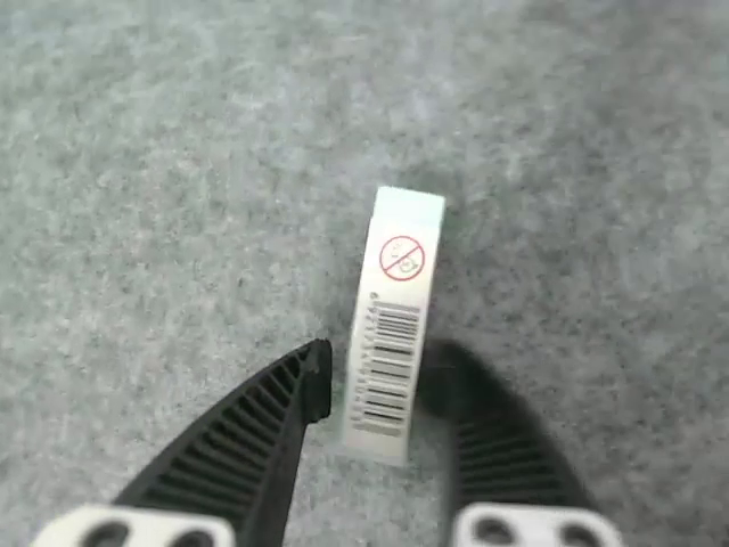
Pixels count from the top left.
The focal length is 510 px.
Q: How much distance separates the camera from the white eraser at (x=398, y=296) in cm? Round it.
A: Close to 11 cm.
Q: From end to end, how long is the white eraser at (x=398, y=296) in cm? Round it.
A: It's about 6 cm long.
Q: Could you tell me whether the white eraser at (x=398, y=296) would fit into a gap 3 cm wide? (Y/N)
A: Y.
